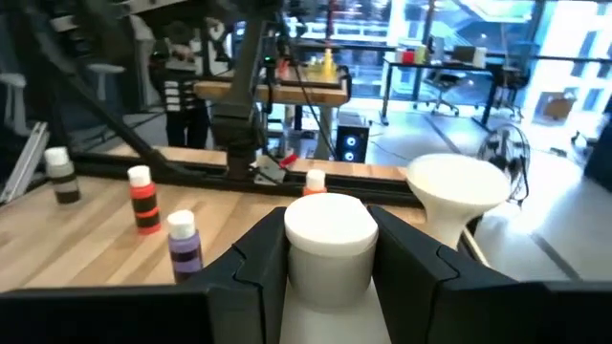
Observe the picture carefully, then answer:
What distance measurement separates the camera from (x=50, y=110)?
563 mm

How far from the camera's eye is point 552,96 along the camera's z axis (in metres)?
3.985

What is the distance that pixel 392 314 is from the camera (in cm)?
8.3

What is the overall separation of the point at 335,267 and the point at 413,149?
10.606 ft

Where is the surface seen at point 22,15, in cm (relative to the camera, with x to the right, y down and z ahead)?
(-45.7, -24.8, 49.9)

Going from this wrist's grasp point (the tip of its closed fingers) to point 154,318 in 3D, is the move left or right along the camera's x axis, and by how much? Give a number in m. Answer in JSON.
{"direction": "left", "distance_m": 0.027}

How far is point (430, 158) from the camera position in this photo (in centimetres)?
32.1

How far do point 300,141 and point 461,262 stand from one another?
274.8 cm

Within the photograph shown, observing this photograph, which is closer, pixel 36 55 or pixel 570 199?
pixel 36 55

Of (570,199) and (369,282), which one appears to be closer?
(369,282)

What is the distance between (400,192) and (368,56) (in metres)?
3.782

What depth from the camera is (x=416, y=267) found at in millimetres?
69

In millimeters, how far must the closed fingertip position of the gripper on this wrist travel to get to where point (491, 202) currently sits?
221

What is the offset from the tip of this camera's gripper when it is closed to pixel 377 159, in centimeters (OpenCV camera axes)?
(66.0, -11.2, 275.9)

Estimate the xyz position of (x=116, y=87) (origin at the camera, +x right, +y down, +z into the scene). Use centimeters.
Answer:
(-159.1, -69.1, 260.5)

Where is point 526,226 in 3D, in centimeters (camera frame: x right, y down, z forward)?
(145.2, 37.8, 201.1)

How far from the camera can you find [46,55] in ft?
1.723

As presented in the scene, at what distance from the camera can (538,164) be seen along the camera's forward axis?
298.0 centimetres

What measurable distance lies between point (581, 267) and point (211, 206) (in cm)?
207.8

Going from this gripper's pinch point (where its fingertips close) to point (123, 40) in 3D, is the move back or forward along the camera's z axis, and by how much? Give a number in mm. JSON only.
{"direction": "forward", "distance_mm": 117}

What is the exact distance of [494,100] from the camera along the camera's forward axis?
4109 millimetres

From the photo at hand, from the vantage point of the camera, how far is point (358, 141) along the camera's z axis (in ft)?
7.311

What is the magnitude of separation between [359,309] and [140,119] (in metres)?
3.780

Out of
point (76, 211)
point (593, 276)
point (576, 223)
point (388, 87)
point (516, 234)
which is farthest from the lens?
point (388, 87)

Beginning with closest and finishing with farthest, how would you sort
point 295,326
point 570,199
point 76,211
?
point 295,326 → point 76,211 → point 570,199

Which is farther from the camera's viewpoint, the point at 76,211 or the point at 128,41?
the point at 76,211

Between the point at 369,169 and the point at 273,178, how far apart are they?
23.0 centimetres
